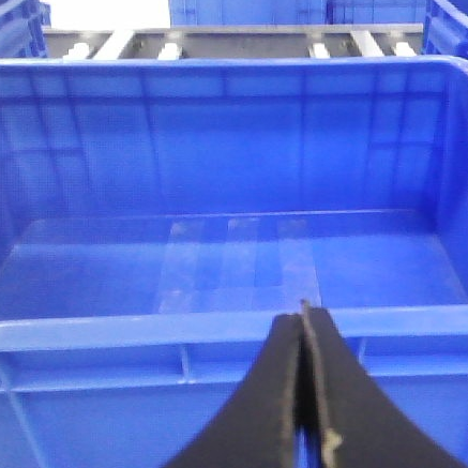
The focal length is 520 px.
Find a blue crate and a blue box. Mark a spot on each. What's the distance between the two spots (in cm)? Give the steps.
Blue crate: pixel (149, 207), depth ≈ 48.3 cm
Blue box: pixel (199, 1), depth ≈ 107.3 cm
Gap across the image ≈ 42.4 cm
Depth gap = 107.3 − 48.3 = 59.0 cm
Straight-line distance = √(gap across the image² + depth gap²) = √(42.4² + 59.0²) = 72.7 cm
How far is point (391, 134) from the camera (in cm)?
45.9
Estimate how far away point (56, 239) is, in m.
0.463
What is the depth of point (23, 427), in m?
0.207
